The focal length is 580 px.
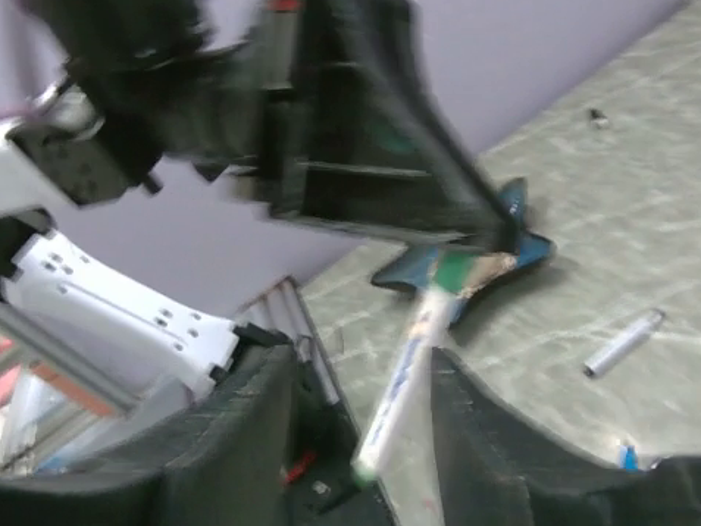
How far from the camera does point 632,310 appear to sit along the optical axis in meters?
0.514

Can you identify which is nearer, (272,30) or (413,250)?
(272,30)

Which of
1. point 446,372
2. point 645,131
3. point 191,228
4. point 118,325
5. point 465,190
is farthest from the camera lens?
point 191,228

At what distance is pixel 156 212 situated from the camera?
76.8 cm

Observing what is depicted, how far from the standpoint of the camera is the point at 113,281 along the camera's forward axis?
52.7 cm

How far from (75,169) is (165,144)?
61mm

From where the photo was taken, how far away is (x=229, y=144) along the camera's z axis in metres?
0.267

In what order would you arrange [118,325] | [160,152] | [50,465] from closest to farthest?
1. [160,152]
2. [118,325]
3. [50,465]

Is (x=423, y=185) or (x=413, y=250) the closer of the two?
(x=423, y=185)

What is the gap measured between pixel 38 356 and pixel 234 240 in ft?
0.973

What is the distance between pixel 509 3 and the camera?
773mm

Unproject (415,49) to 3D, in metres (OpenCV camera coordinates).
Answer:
(0.027, -0.089, 0.244)

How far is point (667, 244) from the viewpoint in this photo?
0.543 meters

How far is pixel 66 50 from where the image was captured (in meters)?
0.269

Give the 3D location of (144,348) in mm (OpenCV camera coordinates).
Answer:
(-184, 77, 521)

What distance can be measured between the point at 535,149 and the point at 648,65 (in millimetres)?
191

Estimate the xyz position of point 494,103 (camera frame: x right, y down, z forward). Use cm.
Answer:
(20.8, -22.9, 83.1)

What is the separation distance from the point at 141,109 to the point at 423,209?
0.547 ft

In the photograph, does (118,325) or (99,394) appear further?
(99,394)

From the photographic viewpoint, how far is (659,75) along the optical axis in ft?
2.415

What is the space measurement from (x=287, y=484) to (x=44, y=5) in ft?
1.554

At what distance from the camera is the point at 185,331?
1.721 ft

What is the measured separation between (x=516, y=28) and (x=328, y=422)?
580 mm
